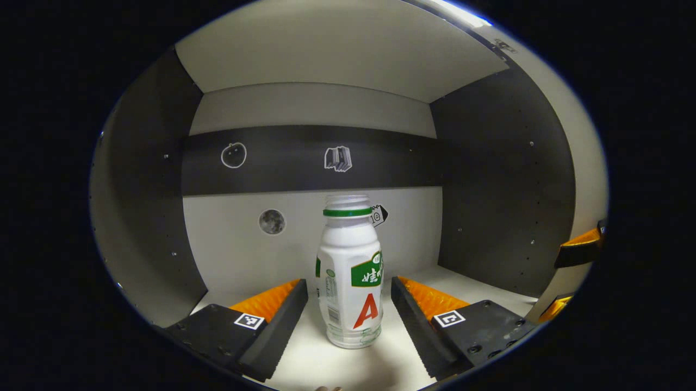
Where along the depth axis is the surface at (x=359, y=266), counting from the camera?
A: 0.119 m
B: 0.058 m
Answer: A
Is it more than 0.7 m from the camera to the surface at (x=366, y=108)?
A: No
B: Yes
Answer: A
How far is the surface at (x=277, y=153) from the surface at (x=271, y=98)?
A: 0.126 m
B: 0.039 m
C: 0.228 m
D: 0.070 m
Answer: A
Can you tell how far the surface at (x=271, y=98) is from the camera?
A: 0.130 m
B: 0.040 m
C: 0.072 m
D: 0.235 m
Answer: D
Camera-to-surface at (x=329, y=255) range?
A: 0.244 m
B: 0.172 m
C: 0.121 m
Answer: C
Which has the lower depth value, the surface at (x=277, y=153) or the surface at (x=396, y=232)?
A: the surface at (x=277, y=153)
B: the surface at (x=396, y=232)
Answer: A
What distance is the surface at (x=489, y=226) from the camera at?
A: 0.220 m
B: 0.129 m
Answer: A
